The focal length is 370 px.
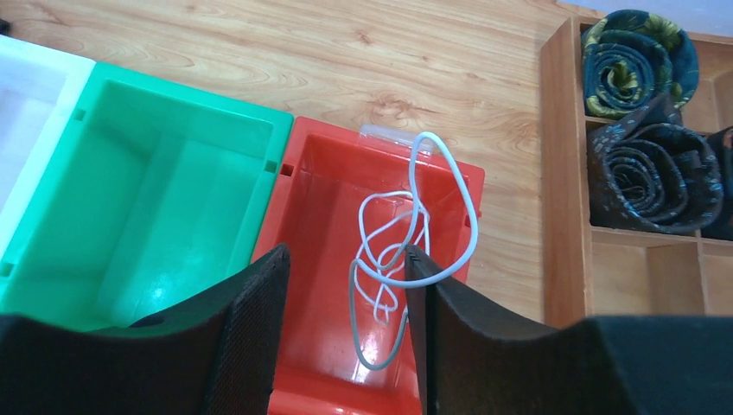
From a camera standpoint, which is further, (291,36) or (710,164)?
(291,36)

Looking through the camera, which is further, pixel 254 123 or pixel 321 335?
pixel 321 335

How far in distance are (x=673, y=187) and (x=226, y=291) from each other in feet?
1.041

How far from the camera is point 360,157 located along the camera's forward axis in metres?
0.237

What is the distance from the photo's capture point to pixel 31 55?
0.214 meters

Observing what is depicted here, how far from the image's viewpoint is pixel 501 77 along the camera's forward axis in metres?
0.331

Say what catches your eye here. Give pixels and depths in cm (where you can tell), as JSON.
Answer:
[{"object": "red bin", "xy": [319, 285], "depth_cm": 27.5}, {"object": "loose white cable", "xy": [416, 222]}]

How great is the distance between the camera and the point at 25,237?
0.191 meters

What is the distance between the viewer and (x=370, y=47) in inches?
12.76

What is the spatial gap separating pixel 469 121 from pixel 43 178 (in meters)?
0.296

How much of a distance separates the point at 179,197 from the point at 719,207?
0.377 meters

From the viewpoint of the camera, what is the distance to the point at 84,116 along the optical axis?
20.9 centimetres

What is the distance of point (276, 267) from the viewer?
0.119 metres

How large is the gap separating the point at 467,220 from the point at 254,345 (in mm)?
153

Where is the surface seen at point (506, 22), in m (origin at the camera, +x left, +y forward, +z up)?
(-0.133, 0.344, 0.170)

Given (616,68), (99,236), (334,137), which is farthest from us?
(616,68)

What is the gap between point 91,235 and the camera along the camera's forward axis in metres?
0.235

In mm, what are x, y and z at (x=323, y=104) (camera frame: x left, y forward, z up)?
(33, 309, 84)
